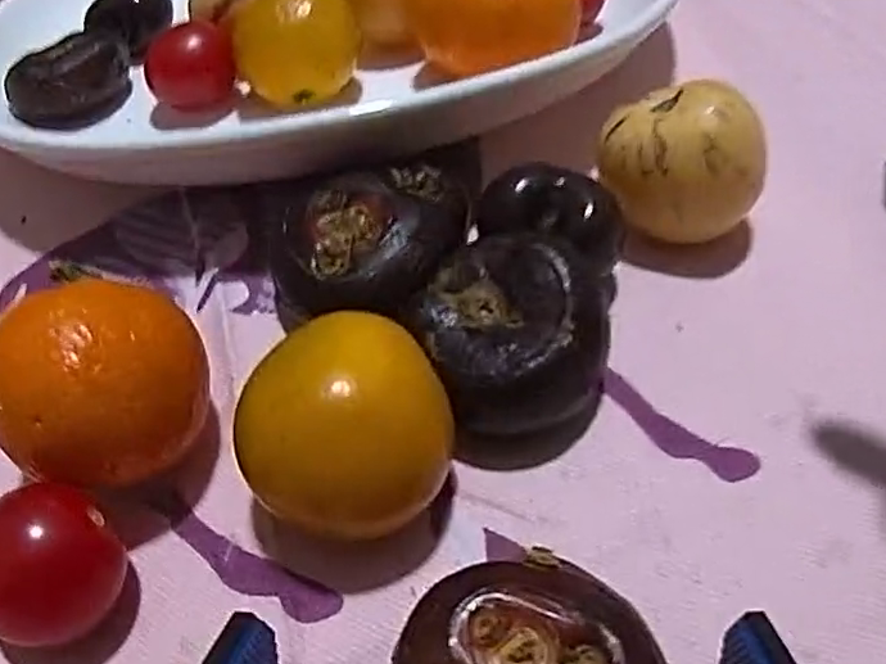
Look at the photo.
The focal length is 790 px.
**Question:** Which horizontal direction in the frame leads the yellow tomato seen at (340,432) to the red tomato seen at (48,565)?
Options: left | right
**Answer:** left

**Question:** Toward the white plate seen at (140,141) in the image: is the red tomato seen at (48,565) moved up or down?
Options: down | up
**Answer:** up

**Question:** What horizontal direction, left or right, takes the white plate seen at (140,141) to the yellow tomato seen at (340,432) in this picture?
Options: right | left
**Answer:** right

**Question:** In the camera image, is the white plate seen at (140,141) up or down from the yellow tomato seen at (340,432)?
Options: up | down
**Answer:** up

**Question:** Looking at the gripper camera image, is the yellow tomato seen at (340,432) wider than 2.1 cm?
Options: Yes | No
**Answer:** Yes

